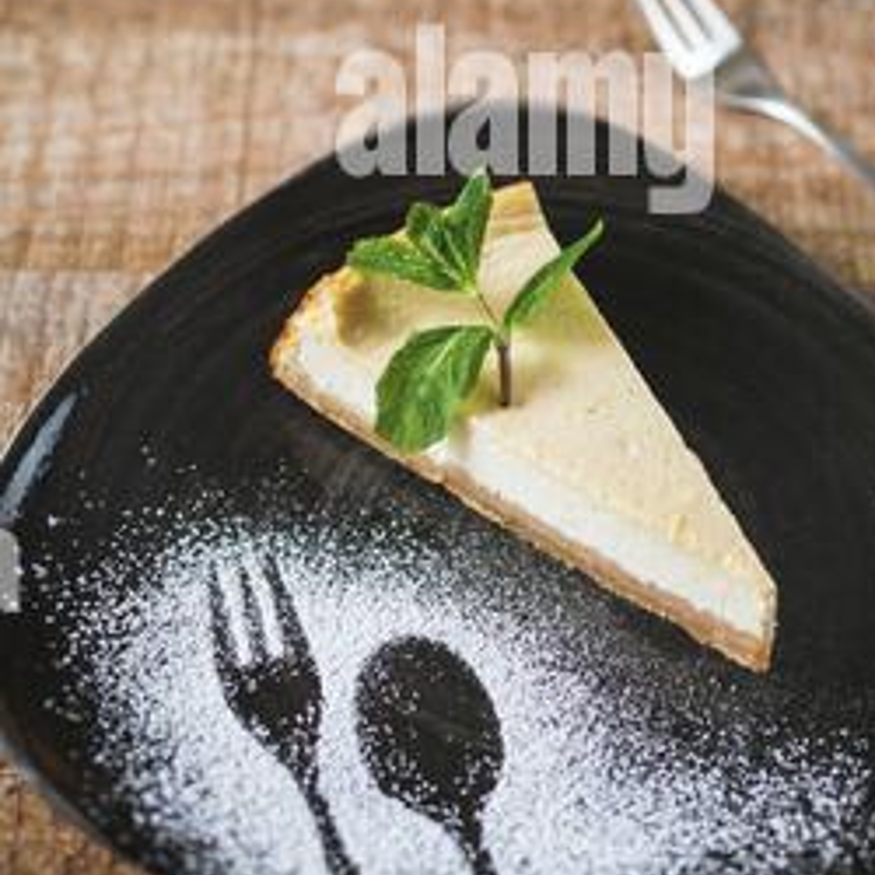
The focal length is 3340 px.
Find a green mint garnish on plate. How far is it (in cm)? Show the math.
Pixel: (453, 348)
Edge pixels: (411, 449), (488, 176)
Size in pixels = √((488 − 411)² + (449 − 176)²) = 284 px
Real size ≈ 5.8 cm
Depth = focal length × real size / size in pixels = 3340 × 5.8 / 284 = 68.2 cm
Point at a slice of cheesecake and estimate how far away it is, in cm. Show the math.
Pixel: (551, 435)
Edge pixels: (341, 271), (775, 617)
Size in pixels = √((775 − 341)² + (617 − 271)²) = 555 px
Real size ≈ 11.3 cm
Depth = focal length × real size / size in pixels = 3340 × 11.3 / 555 = 68.0 cm
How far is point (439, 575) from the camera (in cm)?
67.5
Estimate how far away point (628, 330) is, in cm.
72.0
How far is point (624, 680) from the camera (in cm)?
65.9
